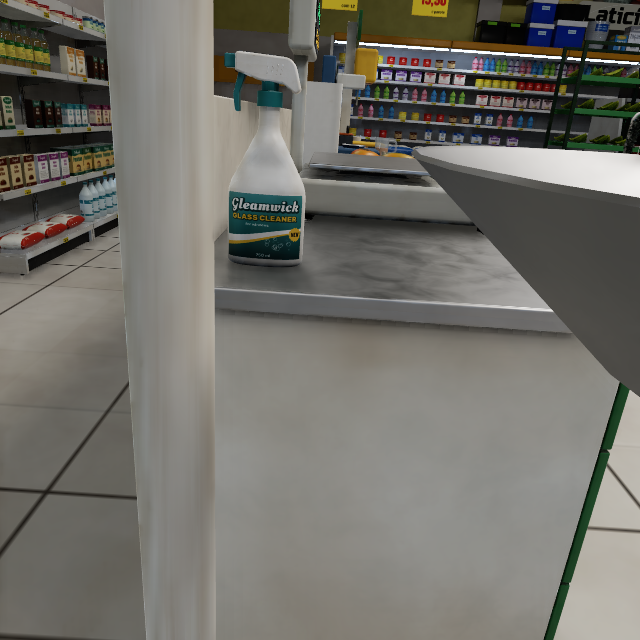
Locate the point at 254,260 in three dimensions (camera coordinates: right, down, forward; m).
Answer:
(-0.090, -0.082, 0.739)

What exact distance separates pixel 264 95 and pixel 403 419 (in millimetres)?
457

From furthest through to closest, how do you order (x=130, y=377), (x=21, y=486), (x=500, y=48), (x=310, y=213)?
1. (x=500, y=48)
2. (x=21, y=486)
3. (x=310, y=213)
4. (x=130, y=377)

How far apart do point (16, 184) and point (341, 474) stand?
347.5 cm

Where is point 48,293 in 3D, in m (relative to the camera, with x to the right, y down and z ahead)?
(-1.574, -0.154, 3.107)

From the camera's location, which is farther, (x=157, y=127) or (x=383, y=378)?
(x=383, y=378)

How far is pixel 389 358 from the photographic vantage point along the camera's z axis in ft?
2.256

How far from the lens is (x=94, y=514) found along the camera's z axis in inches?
57.97

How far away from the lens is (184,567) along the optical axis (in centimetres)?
21.4

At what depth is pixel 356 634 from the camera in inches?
33.88

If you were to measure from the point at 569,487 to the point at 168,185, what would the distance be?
2.506 feet

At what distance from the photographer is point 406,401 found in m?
0.709

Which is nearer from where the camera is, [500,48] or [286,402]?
[286,402]

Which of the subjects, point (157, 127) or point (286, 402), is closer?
point (157, 127)

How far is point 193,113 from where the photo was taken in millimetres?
157

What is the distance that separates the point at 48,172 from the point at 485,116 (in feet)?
24.661

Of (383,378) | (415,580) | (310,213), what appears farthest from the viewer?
(310,213)

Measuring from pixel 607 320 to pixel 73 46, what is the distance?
5.584 meters

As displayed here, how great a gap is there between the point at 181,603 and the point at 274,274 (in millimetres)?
526

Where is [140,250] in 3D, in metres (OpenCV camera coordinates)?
(-0.056, -0.022, 0.167)

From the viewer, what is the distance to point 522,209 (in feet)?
0.395

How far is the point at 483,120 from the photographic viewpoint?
30.004 ft

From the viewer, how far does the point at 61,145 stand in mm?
4581
